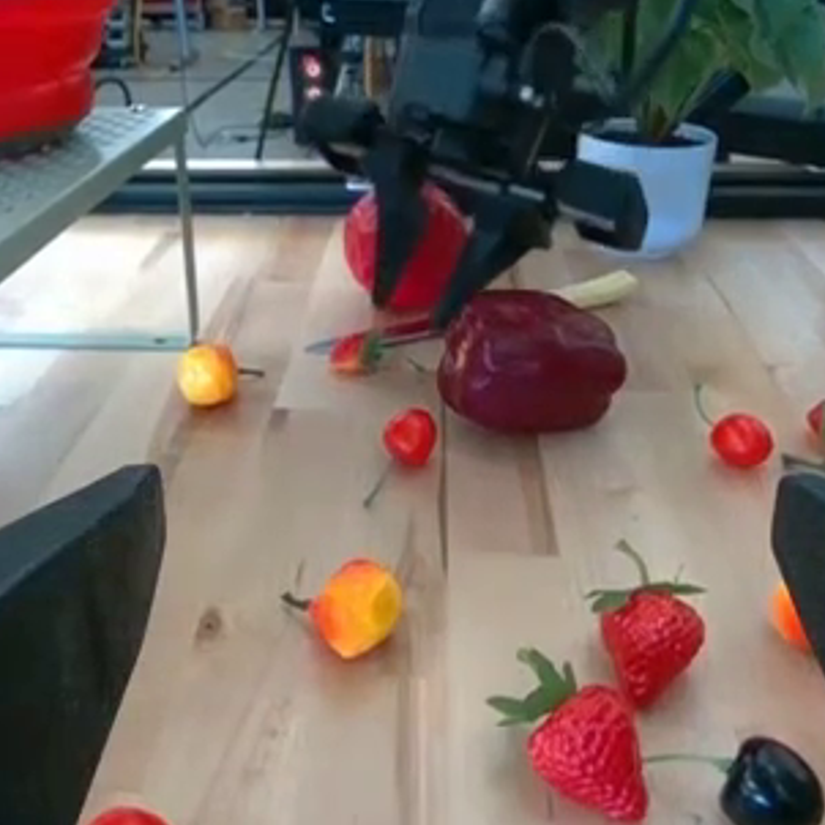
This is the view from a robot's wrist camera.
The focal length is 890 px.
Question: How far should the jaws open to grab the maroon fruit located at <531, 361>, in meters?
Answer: 0.088 m.

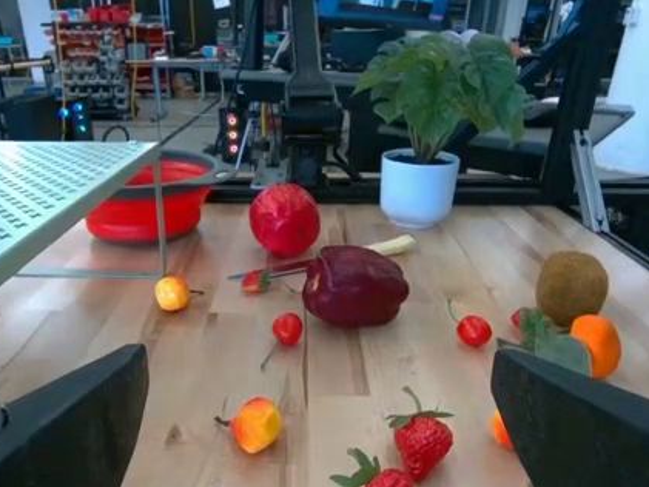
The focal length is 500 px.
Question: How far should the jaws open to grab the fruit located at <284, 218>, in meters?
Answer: 0.076 m.

